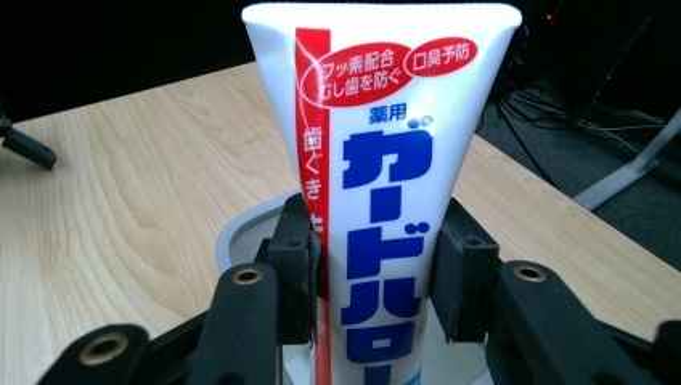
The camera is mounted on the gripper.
- the spot at [76, 292] depth estimate: 25.1 cm.
- the spot at [672, 206] minus the spot at [182, 263] depth: 99.0 cm.
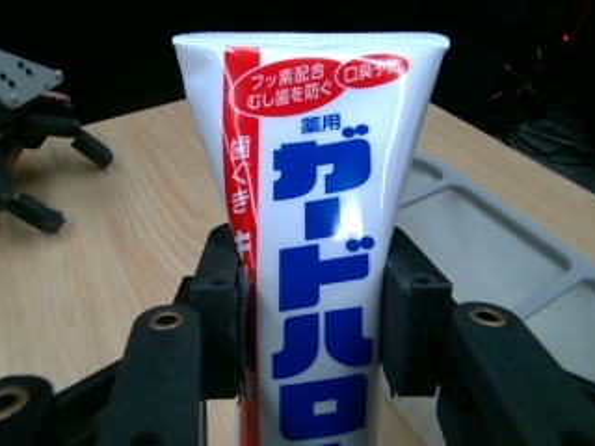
- the spot at [555, 170] depth estimate: 156.2 cm.
- the spot at [205, 238] minus the spot at [411, 134] depth: 26.6 cm.
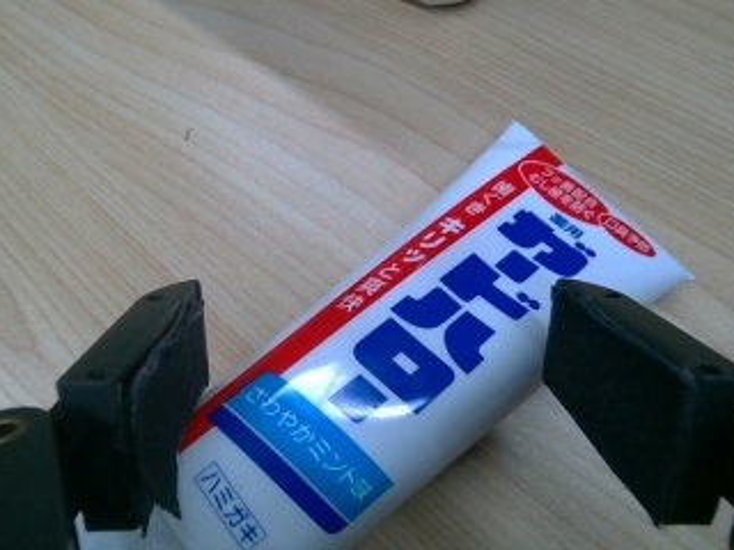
- the spot at [423, 202] depth estimate: 14.7 cm.
